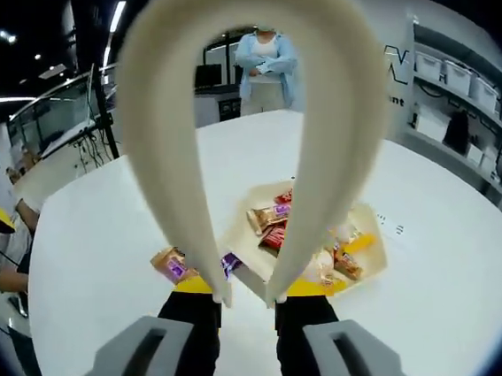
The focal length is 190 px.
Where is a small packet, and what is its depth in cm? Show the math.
Position in the image: (273, 240)
Endpoints: (268, 250), (280, 225)
Span in the image = sqrt((280 - 268)^2 + (250 - 225)^2) = 28 px
True span: about 3.4 cm
Distance = focal length * true span / span in the image = 190 * 3.4 / 28 = 23.1 cm
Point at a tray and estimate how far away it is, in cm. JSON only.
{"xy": [239, 236], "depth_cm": 24.5}
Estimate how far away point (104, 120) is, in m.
0.635
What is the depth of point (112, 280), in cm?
18.2
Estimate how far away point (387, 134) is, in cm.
172.5
